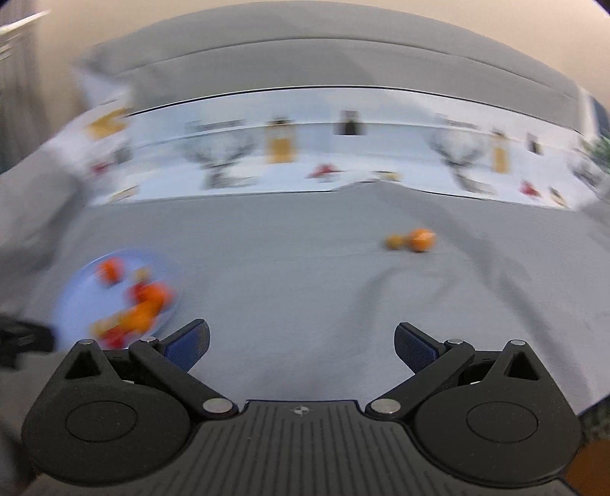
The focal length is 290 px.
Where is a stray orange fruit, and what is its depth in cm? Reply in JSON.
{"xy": [420, 240], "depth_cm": 41.7}
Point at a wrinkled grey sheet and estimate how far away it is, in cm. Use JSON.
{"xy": [299, 293], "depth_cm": 36.2}
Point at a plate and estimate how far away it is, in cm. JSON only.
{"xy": [85, 302], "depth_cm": 31.7}
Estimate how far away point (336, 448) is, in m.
0.04
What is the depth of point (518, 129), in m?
0.59
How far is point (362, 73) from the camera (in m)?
0.55
